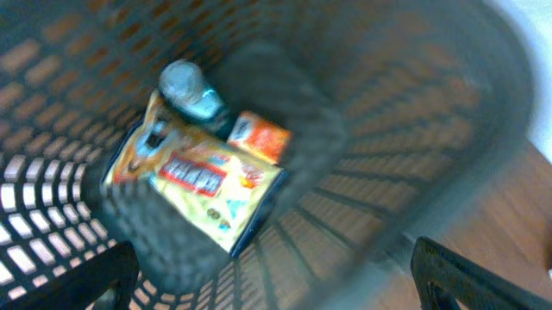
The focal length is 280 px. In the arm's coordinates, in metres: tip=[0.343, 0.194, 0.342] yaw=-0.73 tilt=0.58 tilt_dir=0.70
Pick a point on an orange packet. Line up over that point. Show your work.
Orange packet: pixel (260, 137)
Where the gripper would land: (256, 205)
Gap right in the picture ≈ 0.003 m
Gap up in the picture ≈ 0.094 m
Picture right, in the arm's axes = (cos(yaw), sin(yaw)) = (cos(-0.73), sin(-0.73)) = (0.745, -0.667)
Picture up, in the arm's axes = (-sin(yaw), cos(yaw)) = (0.667, 0.745)
Move = gap right × picture right + gap up × picture up = 0.003 × (0.745, -0.667) + 0.094 × (0.667, 0.745) = (0.065, 0.068) m
New position = tip + move = (0.343, 0.194) + (0.065, 0.068) = (0.408, 0.262) m
Distance to move = √(0.065² + 0.068²) = 0.094 m
Lined up before the move (within 0.02 m)? 0.094 ≥ 0.02, so no
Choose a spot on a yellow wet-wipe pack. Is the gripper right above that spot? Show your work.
Yellow wet-wipe pack: pixel (217, 183)
Where the gripper would land: (256, 205)
Gap right in the picture ≈ -0.053 m
Gap up in the picture ≈ 0.029 m
Picture right, in the arm's axes = (cos(yaw), sin(yaw)) = (cos(-0.73), sin(-0.73)) = (0.745, -0.667)
Picture up, in the arm's axes = (-sin(yaw), cos(yaw)) = (0.667, 0.745)
Move = gap right × picture right + gap up × picture up = -0.053 × (0.745, -0.667) + 0.029 × (0.667, 0.745) = (-0.020, 0.057) m
New position = tip + move = (0.343, 0.194) + (-0.020, 0.057) = (0.323, 0.251) m
Distance to move = √((-0.020)² + 0.057²) = 0.060 m
Lined up (within 0.02 m)? 0.060 ≥ 0.02, so no
